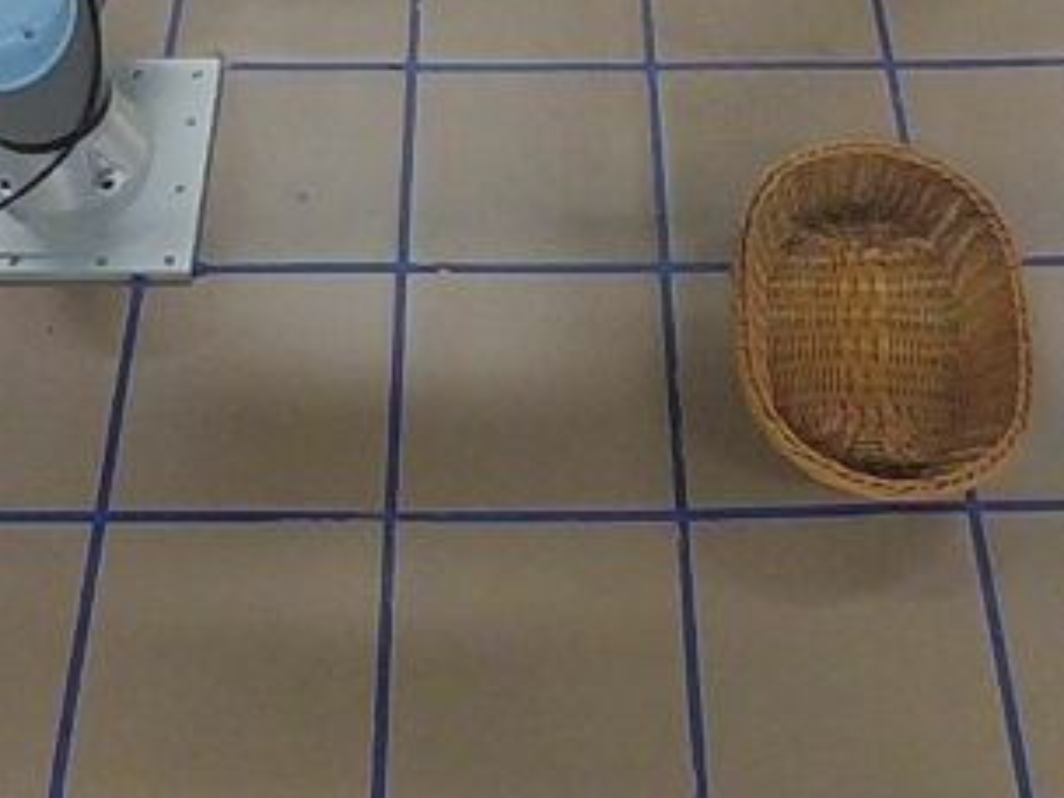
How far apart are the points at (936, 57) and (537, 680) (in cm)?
74.4
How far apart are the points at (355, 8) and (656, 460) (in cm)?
58.9
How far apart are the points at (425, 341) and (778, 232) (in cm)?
33.3
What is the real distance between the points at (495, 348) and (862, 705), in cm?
42.2
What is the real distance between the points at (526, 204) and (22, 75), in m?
0.452
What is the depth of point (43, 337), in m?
1.151
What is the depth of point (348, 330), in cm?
115.1
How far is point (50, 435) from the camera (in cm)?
110.3
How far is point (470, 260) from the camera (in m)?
1.186
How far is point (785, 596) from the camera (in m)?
1.029
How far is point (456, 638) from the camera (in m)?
1.016
